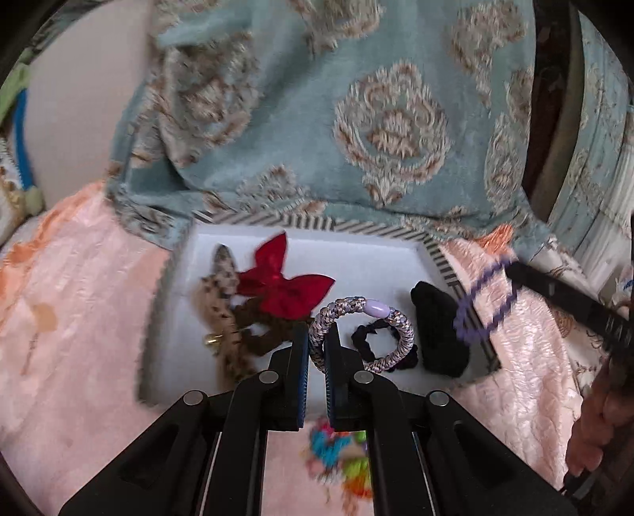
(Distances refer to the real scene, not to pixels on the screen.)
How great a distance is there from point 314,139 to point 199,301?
0.274 meters

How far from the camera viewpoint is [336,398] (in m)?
0.072

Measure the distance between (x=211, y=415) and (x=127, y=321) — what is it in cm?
18.8

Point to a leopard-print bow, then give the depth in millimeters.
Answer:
[222,294], 200 millimeters

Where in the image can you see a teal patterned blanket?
[357, 119]

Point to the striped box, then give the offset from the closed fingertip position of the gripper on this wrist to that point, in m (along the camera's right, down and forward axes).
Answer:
[277,220], offset (-0.048, -0.091, 0.166)

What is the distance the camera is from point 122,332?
0.169 metres

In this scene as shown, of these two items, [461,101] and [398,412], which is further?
[461,101]

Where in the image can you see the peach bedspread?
(79, 318)

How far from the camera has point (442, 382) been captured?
0.203 meters

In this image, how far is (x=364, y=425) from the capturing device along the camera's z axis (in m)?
0.066

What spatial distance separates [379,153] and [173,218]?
32.5cm

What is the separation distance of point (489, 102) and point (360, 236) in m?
0.350

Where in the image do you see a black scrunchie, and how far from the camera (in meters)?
[367, 337], 0.231 meters

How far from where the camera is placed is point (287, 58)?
0.251 m

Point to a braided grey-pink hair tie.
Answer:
(403, 343)

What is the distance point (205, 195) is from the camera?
1.059 ft

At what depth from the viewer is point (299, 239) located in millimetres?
316

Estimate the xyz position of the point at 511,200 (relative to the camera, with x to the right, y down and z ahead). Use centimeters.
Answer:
(50.1, -16.9, 46.2)

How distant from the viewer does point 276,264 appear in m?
0.236

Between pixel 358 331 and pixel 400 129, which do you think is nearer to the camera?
pixel 358 331

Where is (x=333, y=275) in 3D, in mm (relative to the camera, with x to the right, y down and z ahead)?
(20, 10, 285)

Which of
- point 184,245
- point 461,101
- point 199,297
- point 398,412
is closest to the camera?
point 398,412
